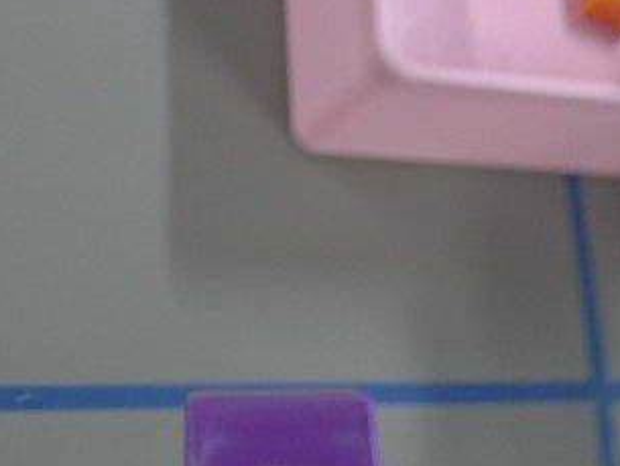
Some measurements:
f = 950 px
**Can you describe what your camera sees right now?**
I see a grey surface marked with crossing blue lines, with part of a pink tray at the upper right. A bit of something orange is visible inside the tray, and a purple piece, probably part of my gripper, sticks up from the bottom edge. The picture is somewhat blurry.

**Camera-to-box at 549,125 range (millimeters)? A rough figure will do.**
407 millimetres

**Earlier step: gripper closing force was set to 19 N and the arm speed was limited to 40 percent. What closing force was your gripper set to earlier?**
19 N

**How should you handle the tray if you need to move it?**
Grip it gently by its rim and keep it level so that nothing inside spills out.

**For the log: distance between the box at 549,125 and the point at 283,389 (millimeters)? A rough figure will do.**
157 millimetres

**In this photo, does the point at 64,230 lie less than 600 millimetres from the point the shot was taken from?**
yes

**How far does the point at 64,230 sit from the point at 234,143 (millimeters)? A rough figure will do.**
88 millimetres

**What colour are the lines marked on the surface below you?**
The lines are blue.

